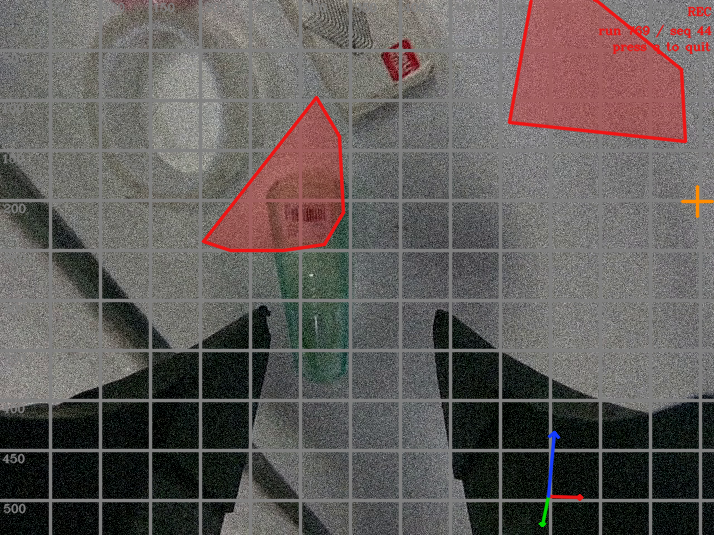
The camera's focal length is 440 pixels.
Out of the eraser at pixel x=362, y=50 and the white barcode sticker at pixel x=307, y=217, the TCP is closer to the white barcode sticker.
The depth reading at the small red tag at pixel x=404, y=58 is 11.9 cm.
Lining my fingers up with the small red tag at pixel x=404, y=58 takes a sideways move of 1.6 cm to the right.
